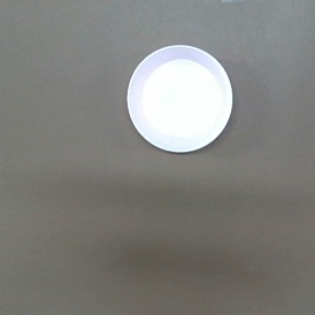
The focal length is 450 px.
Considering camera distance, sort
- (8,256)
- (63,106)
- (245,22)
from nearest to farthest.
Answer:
(245,22)
(63,106)
(8,256)

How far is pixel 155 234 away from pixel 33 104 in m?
0.224

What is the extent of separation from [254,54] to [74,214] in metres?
0.302

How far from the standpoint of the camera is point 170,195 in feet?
1.867

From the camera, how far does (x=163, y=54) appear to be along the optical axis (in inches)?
21.08

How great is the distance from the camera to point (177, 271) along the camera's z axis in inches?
22.95

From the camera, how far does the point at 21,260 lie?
0.600 m

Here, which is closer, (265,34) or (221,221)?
(265,34)

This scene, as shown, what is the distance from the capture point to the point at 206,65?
0.534m

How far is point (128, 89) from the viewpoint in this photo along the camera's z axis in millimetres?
552

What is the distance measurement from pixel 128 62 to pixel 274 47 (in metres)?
0.175

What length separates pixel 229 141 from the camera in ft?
1.811

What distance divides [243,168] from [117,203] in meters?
0.166

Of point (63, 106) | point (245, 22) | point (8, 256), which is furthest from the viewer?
point (8, 256)

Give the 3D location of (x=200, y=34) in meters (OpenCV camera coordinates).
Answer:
(0.052, -0.144, 0.534)

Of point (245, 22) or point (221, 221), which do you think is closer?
point (245, 22)

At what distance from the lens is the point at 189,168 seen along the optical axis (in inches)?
22.12

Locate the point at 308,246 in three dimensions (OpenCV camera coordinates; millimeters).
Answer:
(197, 116, 563)

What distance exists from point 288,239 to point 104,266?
24.5 cm

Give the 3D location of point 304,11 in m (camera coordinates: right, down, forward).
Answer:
(0.171, -0.169, 0.517)

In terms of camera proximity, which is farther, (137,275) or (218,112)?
(137,275)

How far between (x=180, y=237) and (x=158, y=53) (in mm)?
232

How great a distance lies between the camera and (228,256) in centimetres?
57.4
